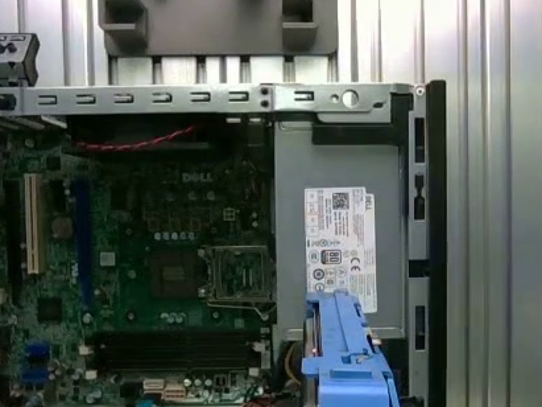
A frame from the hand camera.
the surface at (475,135) depth (from camera) - 47 centimeters.
real distance the surface at (50,165) to the surface at (197,19) - 18 centimeters.
direct distance the surface at (161,110)–the surface at (147,323) - 23 centimeters.
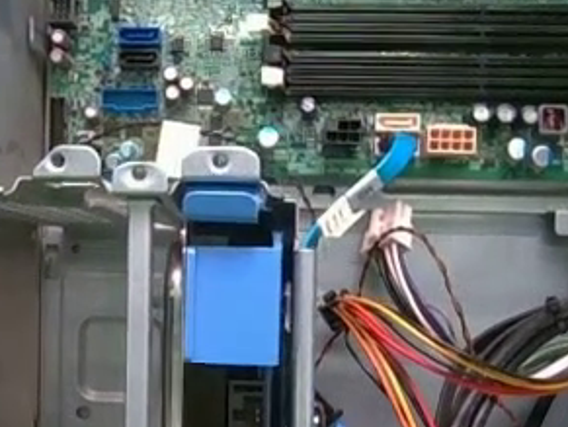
the surface at (114,377) depth (from camera) - 32 centimeters.
real distance the surface at (38,408) to the surface at (114,377) - 3 centimeters.
direct distance the surface at (133,39)–the surface at (319,186) - 10 centimeters.
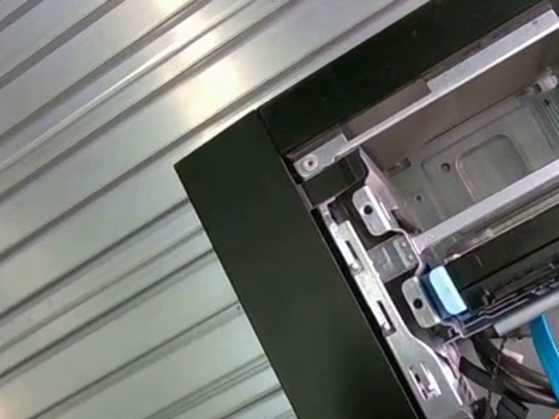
the surface at (346,71) depth (from camera) - 18 centimeters.
real distance the surface at (89,19) to the surface at (338,247) - 32 centimeters.
direct distance the surface at (332,377)–the surface at (85,44) - 34 centimeters.
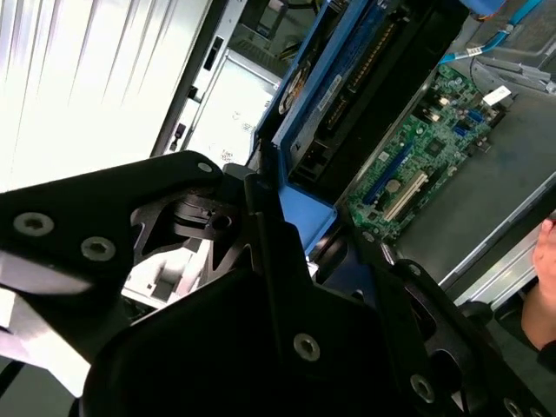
the surface at (95,155) depth (from camera) - 49 centimeters.
real distance the surface at (471,73) to the surface at (135,292) - 62 centimeters.
direct distance the surface at (332,82)–the surface at (95,155) - 46 centimeters.
